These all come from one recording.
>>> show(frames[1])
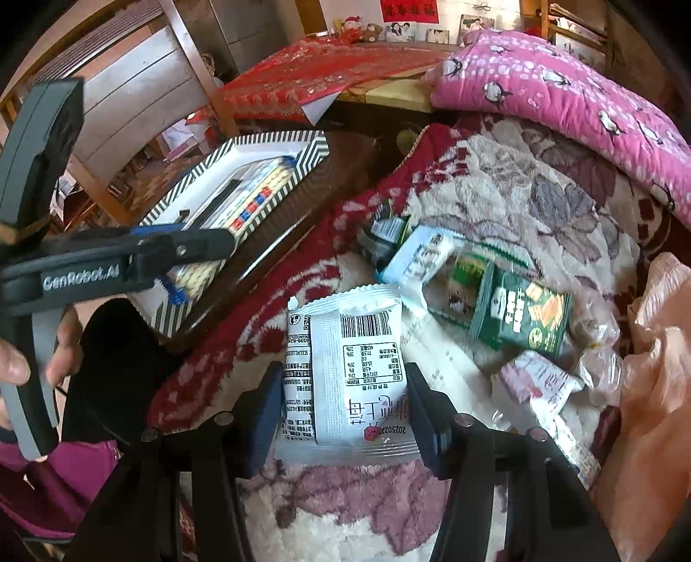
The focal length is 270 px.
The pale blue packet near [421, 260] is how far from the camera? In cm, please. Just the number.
19.2

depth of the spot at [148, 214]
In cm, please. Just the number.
33.9

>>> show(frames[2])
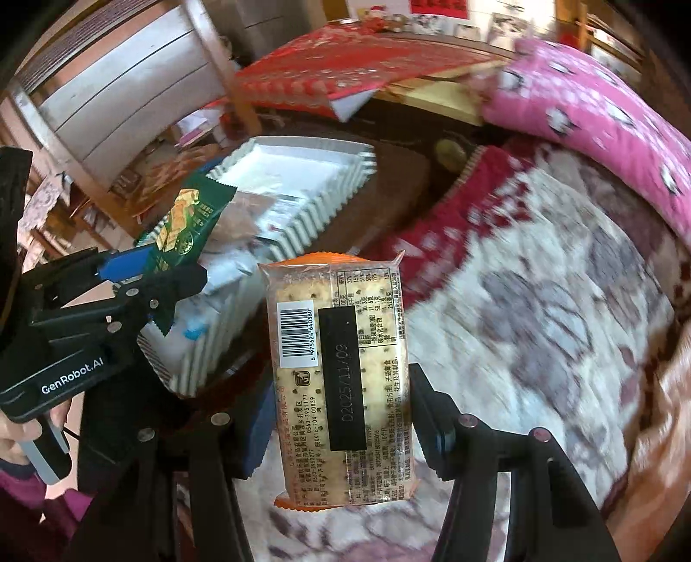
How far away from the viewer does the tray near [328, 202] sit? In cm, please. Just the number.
25.8

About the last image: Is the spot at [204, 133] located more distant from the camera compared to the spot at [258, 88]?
Yes

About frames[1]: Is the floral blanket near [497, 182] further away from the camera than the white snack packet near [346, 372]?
Yes

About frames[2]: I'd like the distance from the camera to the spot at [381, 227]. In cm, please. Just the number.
26.6

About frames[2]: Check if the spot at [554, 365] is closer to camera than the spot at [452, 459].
No

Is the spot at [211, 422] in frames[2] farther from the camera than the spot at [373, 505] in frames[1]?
No

